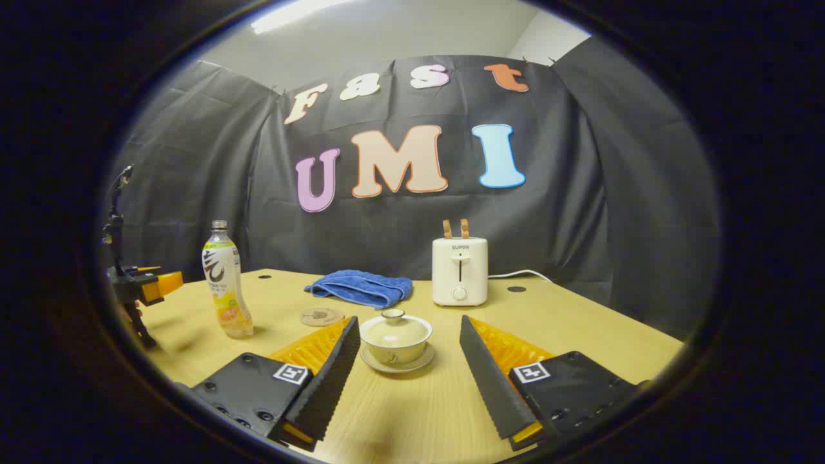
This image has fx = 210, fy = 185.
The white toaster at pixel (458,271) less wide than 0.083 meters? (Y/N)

N

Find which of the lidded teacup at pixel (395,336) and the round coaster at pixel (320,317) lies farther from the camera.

round coaster

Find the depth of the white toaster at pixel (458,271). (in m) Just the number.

0.468

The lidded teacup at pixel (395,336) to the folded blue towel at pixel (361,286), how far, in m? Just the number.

0.332

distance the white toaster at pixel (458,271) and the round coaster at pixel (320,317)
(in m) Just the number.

0.334

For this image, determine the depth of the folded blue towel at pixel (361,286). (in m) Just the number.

0.528

